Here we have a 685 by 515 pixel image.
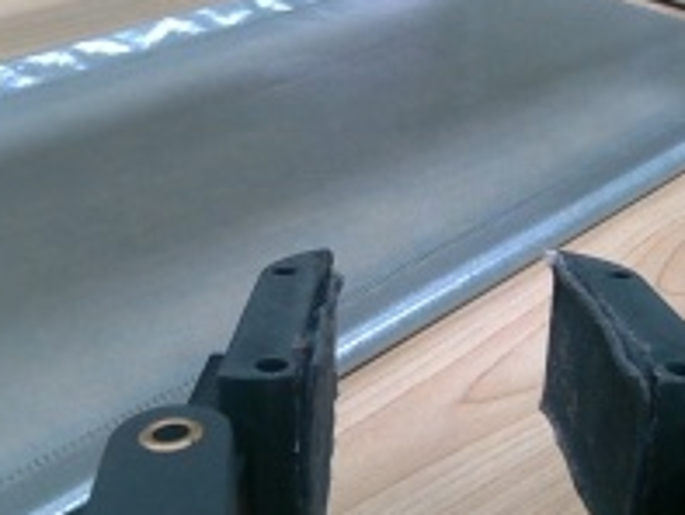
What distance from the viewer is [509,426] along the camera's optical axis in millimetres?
186

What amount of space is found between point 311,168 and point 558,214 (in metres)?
0.09

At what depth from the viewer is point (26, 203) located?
280 mm

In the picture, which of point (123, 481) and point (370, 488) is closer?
point (123, 481)

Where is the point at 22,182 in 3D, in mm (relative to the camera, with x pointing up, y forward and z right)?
(28, 292, -122)

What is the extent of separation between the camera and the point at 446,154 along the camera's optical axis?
29.3 cm

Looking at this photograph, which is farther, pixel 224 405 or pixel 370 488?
pixel 370 488

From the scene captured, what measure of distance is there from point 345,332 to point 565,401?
11.8 centimetres

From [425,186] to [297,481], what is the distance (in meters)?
0.21

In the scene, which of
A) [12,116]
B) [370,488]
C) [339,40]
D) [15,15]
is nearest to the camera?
[370,488]

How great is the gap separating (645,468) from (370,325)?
143mm

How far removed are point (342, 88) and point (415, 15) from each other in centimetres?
9.9

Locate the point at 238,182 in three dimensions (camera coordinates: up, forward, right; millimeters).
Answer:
(28, 284, -39)

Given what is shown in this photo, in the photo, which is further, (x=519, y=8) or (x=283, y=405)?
(x=519, y=8)

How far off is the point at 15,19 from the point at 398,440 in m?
0.37

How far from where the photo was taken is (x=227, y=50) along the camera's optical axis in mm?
388

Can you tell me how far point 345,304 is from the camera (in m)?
0.23

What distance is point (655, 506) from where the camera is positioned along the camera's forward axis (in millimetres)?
75

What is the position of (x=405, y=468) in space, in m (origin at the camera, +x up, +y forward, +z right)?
(-0.050, 0.177, 0.015)

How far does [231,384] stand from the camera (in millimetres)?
75

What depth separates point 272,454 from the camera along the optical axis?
76mm

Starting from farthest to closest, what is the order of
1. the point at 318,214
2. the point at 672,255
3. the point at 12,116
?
the point at 12,116
the point at 318,214
the point at 672,255

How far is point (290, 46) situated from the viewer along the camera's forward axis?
0.39 m
